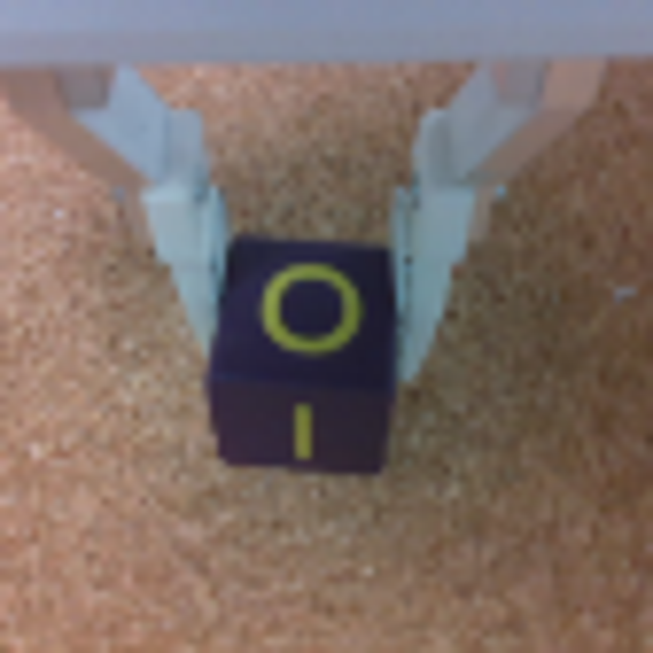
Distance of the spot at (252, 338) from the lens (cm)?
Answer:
16.0
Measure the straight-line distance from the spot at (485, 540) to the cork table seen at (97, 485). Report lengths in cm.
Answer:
9.6
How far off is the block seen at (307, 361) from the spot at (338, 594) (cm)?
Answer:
6.6
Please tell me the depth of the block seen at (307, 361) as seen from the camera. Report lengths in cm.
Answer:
15.7
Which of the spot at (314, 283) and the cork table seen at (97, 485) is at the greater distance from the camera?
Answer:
cork table seen at (97, 485)
